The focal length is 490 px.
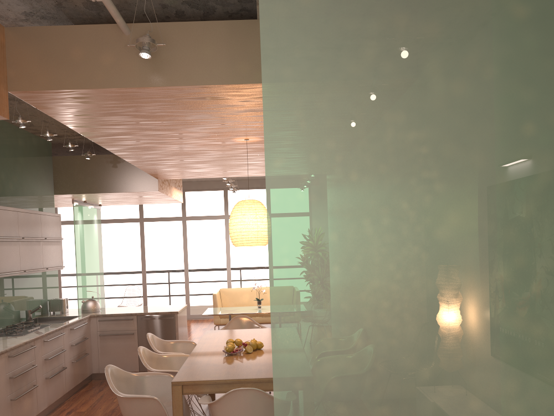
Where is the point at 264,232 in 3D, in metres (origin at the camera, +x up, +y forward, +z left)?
(-0.23, 4.63, 0.12)

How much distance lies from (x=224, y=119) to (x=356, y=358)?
99.5 inches

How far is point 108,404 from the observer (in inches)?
213

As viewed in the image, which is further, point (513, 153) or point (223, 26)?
point (223, 26)

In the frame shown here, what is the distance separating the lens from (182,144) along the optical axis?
4.94m

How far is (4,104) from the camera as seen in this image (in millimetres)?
3083

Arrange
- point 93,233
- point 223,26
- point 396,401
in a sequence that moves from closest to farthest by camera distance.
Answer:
1. point 396,401
2. point 223,26
3. point 93,233

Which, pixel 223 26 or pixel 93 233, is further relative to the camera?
pixel 93 233

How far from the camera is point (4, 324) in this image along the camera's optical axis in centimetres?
568

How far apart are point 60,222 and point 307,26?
546cm

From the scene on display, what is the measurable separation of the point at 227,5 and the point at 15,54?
1396mm

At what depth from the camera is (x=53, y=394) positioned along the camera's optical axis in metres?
5.26

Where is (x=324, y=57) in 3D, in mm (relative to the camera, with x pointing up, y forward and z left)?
(623, 2124, -201)

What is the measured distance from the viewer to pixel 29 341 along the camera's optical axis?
481cm

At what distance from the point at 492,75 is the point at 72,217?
11.2 m

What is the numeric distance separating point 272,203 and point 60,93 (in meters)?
1.92

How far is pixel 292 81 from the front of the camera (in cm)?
211

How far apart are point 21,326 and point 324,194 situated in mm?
4990

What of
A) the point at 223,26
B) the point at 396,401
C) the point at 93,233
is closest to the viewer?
the point at 396,401

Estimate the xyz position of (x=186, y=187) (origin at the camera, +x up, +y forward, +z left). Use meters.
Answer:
(0.47, 11.77, 2.16)

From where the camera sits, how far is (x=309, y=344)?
2.04 meters

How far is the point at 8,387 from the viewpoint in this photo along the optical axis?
4365 millimetres

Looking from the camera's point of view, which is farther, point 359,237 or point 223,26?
point 223,26
